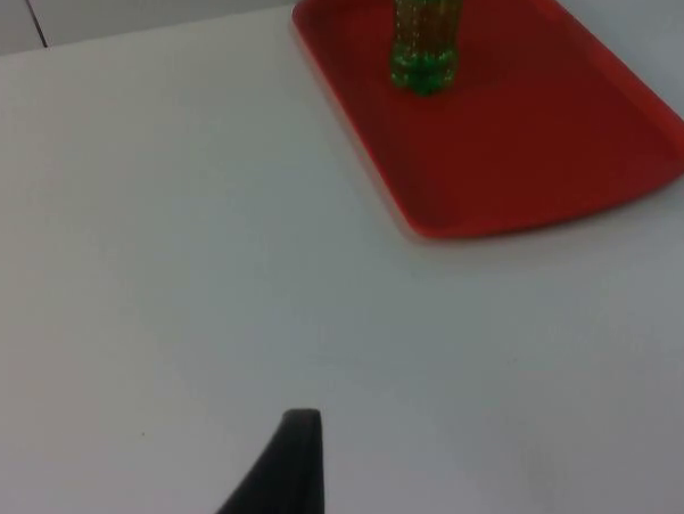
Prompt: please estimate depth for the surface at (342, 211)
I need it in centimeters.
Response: About 54.2 cm

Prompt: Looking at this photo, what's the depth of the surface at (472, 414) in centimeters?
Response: About 42.9 cm

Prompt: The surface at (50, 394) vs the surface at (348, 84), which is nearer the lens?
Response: The surface at (50, 394)

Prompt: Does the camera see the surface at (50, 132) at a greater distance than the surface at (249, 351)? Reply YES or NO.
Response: YES

